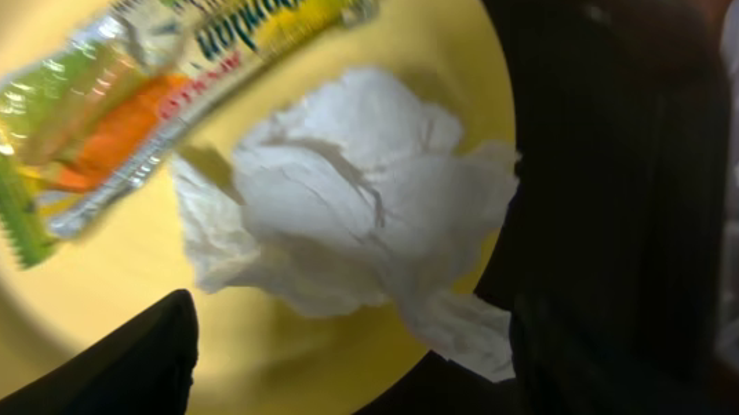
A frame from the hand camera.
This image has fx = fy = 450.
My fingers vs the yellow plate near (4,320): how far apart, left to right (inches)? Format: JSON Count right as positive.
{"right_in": -3.9}
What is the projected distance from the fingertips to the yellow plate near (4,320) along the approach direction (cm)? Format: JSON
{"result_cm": 2.6}
